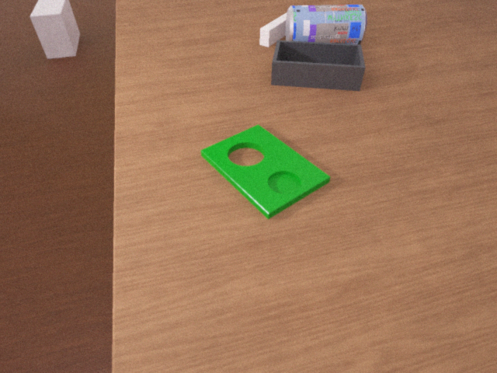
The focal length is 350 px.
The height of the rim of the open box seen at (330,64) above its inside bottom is 0.030 meters.
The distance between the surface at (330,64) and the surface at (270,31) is 0.165 meters.
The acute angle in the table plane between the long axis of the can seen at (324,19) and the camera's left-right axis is 2 deg.
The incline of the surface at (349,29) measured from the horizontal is 75 deg.
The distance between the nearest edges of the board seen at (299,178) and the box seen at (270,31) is 0.245 meters.
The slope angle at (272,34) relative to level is 90 deg.
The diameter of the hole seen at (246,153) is 0.041 meters.
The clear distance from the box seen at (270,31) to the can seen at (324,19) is 0.011 meters.
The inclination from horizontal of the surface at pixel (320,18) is 45 deg.
